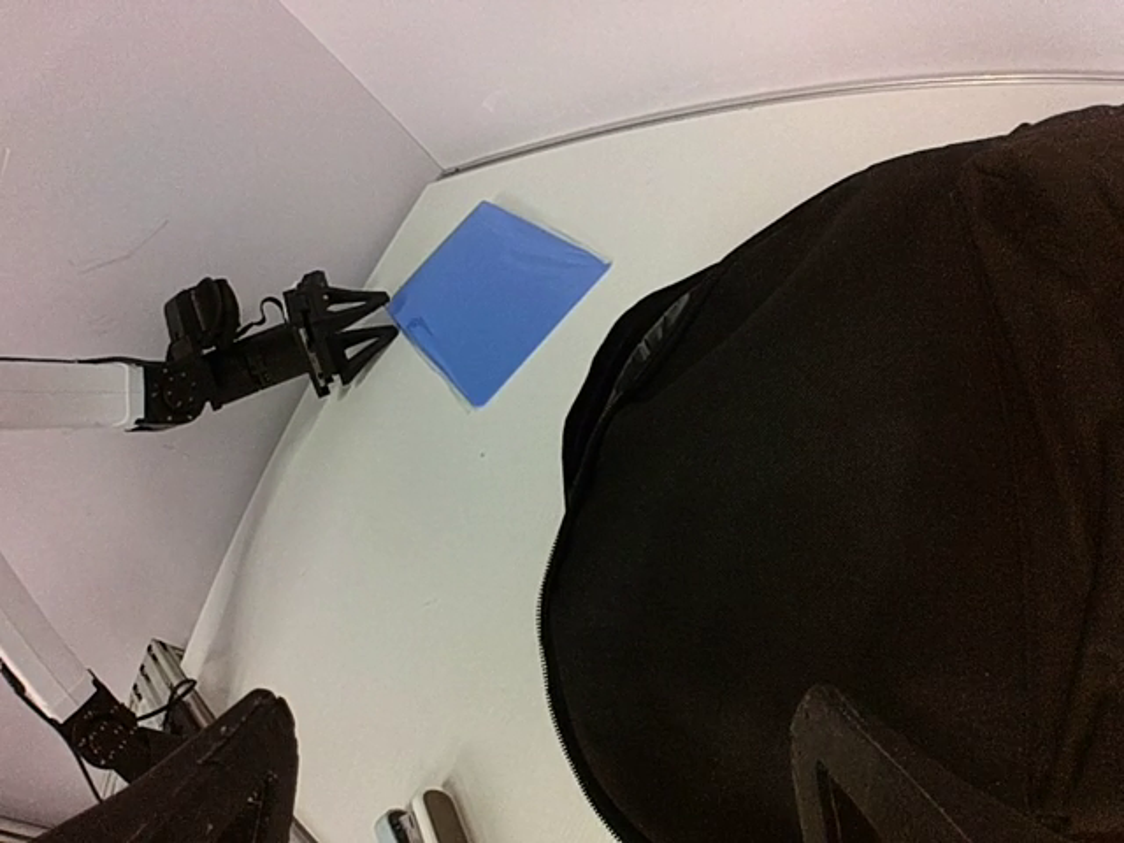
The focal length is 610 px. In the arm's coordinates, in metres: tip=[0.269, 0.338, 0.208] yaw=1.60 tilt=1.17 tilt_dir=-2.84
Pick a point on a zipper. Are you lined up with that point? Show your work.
Zipper: pixel (657, 341)
Where the gripper would land, going straight down: (741, 749)
Offset right in the picture ≈ -0.015 m
Offset up in the picture ≈ 0.192 m
Picture right, in the arm's axes = (cos(yaw), sin(yaw)) = (cos(1.60), sin(1.60)) = (-0.029, 1.000)
Picture up, in the arm's axes = (-sin(yaw), cos(yaw)) = (-1.000, -0.029)
Move = offset right × picture right + offset up × picture up = -0.015 × (-0.029, 1.000) + 0.192 × (-1.000, -0.029) = (-0.192, -0.021) m
Target = tip + move = (0.269, 0.338) + (-0.192, -0.021) = (0.077, 0.317) m
Distance to move = √((-0.192)² + (-0.021)²) = 0.193 m
Lined up (within 0.02 m)? 0.193 ≥ 0.02, so no
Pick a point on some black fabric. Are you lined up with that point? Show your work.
Black fabric: pixel (852, 483)
Where the gripper would land, going straight down: (741, 749)
Offset right in the picture ≈ 0.053 m
Offset up in the picture ≈ 0.076 m
Picture right, in the arm's axes = (cos(yaw), sin(yaw)) = (cos(1.60), sin(1.60)) = (-0.029, 1.000)
Picture up, in the arm's axes = (-sin(yaw), cos(yaw)) = (-1.000, -0.029)
Move = offset right × picture right + offset up × picture up = 0.053 × (-0.029, 1.000) + 0.076 × (-1.000, -0.029) = (-0.078, 0.051) m
Target = tip + move = (0.269, 0.338) + (-0.078, 0.051) = (0.191, 0.389) m
Distance to move = √((-0.078)² + 0.051²) = 0.093 m
Lined up (within 0.02 m)? 0.093 ≥ 0.02, so no
